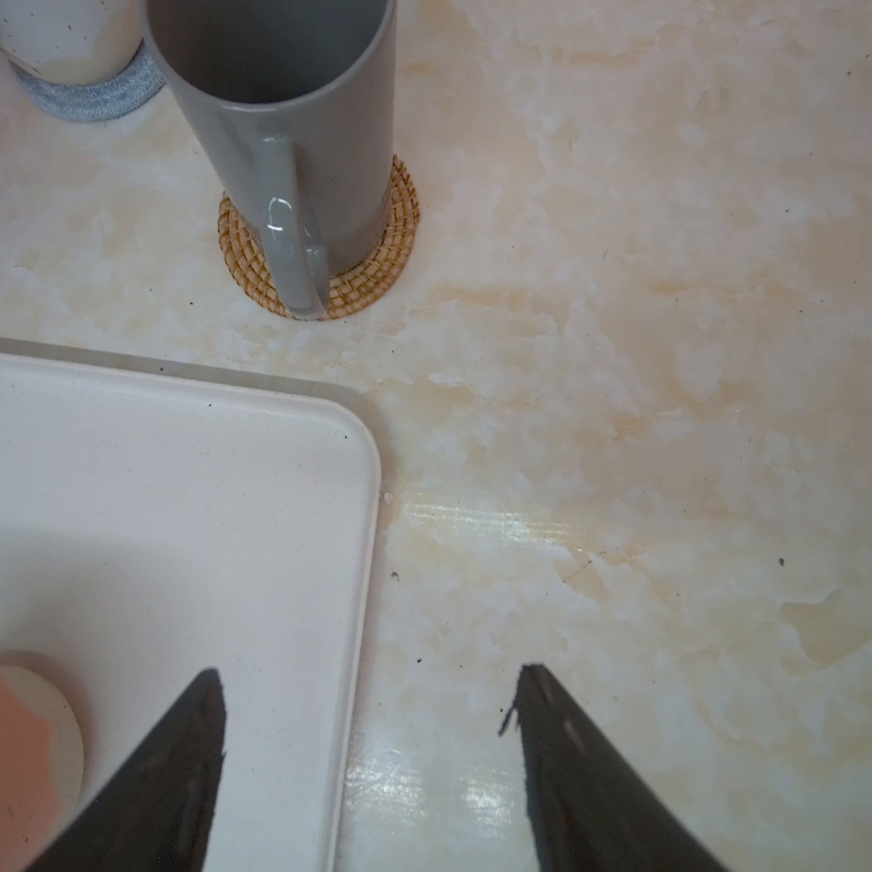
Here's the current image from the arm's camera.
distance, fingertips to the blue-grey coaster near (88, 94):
13 inches
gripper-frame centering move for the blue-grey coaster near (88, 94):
6 inches left / 5 inches up
